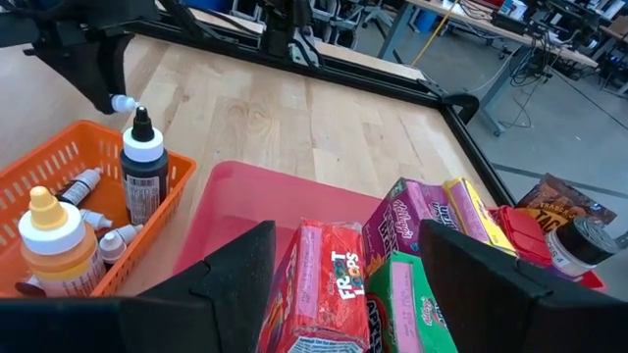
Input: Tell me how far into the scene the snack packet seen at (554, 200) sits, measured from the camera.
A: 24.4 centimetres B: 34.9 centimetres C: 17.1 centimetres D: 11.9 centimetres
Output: B
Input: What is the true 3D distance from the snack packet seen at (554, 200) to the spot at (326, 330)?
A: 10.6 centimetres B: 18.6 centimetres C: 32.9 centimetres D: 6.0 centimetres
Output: C
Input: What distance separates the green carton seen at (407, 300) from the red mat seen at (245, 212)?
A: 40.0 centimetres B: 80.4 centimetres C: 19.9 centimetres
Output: C
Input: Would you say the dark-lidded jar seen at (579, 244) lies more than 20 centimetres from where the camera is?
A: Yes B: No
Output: A
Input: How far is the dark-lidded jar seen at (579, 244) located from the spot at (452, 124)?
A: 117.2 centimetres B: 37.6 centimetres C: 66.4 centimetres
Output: B
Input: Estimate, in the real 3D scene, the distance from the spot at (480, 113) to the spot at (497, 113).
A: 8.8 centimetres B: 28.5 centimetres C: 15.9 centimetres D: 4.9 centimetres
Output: B
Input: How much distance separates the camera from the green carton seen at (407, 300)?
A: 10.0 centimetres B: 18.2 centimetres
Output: B
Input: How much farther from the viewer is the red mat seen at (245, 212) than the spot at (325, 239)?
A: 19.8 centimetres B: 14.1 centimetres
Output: B
